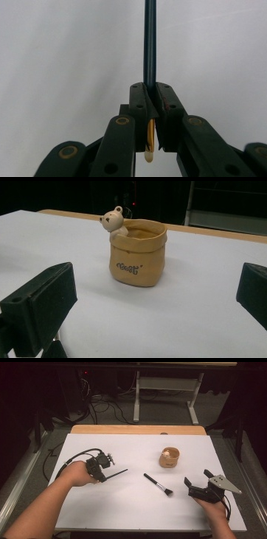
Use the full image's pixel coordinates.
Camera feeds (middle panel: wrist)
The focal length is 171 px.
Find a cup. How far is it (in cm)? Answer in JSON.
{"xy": [138, 258], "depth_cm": 21.5}
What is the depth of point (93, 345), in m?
0.17
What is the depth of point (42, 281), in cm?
6.8
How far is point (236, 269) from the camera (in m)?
0.28
